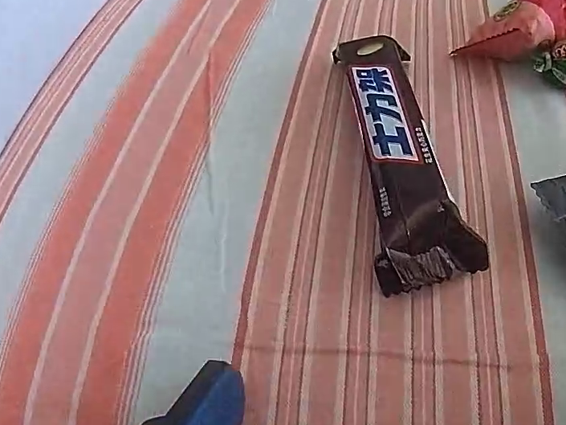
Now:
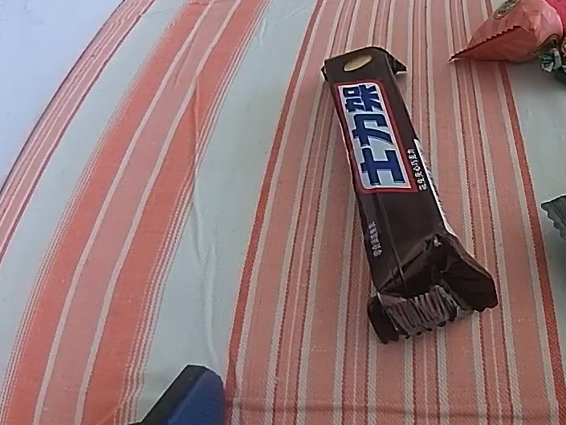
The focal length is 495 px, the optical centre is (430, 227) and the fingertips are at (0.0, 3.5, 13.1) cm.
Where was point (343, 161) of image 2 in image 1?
[352, 132]
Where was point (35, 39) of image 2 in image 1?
out of view
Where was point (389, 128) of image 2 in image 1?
[399, 108]
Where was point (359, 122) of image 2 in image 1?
[371, 100]
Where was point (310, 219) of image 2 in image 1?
[320, 181]
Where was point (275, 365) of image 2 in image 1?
[285, 310]
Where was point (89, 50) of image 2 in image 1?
[101, 13]
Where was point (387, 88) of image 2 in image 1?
[397, 73]
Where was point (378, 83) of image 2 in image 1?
[389, 69]
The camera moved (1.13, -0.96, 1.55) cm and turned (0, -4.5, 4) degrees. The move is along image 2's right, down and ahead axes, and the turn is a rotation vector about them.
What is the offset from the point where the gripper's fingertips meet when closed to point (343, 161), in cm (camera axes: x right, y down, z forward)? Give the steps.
In image 1: (352, 132)
Lens distortion: small
With the camera's turn undone = (352, 132) rotated by (0, 4.5, -4) degrees = (385, 137)
Disparity in x = 385 - 343 = 42 px
Pixels from centre = 385 - 430 = -45 px
Depth = (focal length * move right - pixels from centre * move ahead) / disparity = (495 * 1.13 - (-45) * 1.55) / 42 = (559.35 - (-69.75)) / 42 = 629.1 / 42 = 15.0 cm
Right of the camera = (x - centre x) * depth / focal length = (343 - 430) * 15.0 / 495 = -2.6 cm
Down from the camera = (y - centre y) * depth / focal length = (161 - 227) * 15.0 / 495 = -2.0 cm
Offset = (right, down, depth) - fingertips = (-2.6, -2.0, 15.0) - (0.0, 3.5, 13.1) = (-2.6, -5.5, 1.9) cm
Between the fingers? no
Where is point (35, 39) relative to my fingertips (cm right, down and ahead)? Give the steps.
In image 1: out of view, so can't triangulate
Estimated depth ≈ 16.6 cm
Right of the camera ≈ -18.8 cm
Down from the camera ≈ -8.9 cm
Offset = (right, down, depth) - fingertips = (-18.8, -8.9, 16.6) - (0.0, 3.5, 13.1) = (-18.8, -12.4, 3.5) cm
Between the fingers? no
